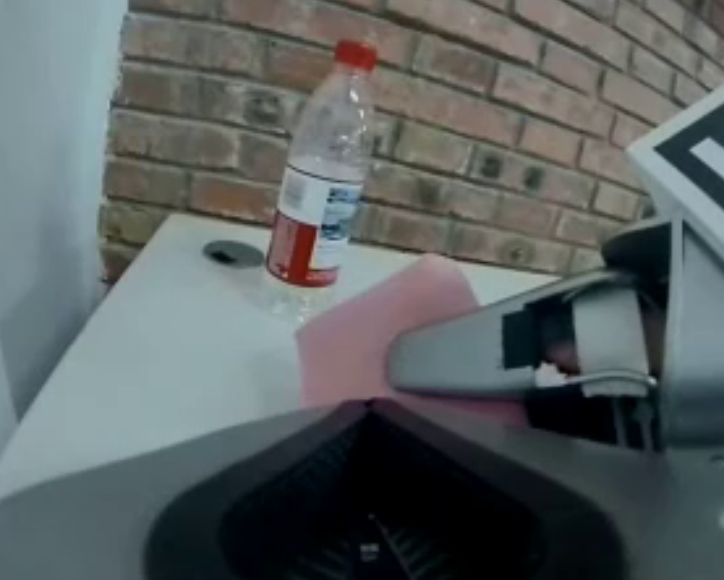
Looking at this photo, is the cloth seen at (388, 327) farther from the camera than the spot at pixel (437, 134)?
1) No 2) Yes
1
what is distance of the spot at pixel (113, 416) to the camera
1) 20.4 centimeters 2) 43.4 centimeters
1
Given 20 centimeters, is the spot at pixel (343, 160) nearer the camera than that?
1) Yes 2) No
2
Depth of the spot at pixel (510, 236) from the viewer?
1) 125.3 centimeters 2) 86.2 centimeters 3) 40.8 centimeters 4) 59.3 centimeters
4
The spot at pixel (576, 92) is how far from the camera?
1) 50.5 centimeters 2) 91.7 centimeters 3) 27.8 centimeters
1
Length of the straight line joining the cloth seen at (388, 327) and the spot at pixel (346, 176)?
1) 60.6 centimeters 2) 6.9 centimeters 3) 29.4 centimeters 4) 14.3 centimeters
4
